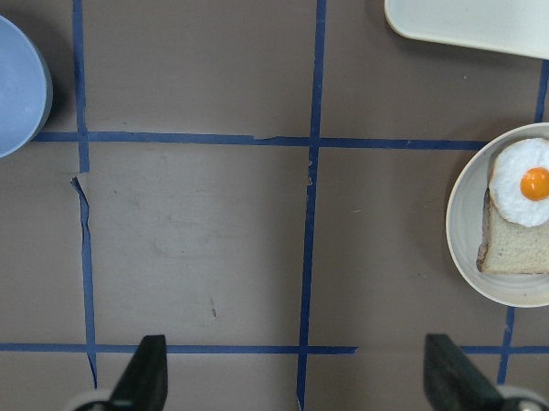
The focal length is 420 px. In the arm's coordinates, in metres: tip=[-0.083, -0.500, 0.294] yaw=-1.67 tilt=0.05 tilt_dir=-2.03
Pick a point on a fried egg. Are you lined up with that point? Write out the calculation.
Fried egg: at (519, 182)
Where the gripper would land: (260, 211)
Gap right in the picture ~ 0.266 m
Gap up in the picture ~ 0.027 m
Picture right, in the arm's axes = (cos(yaw), sin(yaw)) = (cos(-1.67), sin(-1.67)) = (-0.099, -0.995)
Picture up, in the arm's axes = (-sin(yaw), cos(yaw)) = (0.995, -0.099)
Move = gap right * picture right + gap up * picture up = 0.266 * (-0.099, -0.995) + 0.027 * (0.995, -0.099) = (0.001, -0.267) m
Goal = tip + move = (-0.083, -0.500) + (0.001, -0.267) = (-0.082, -0.767) m
Length of the move = sqrt(0.001**2 + (-0.267)**2) = 0.267 m
Lined up (within 0.02 m)? 0.267 >= 0.02, so no
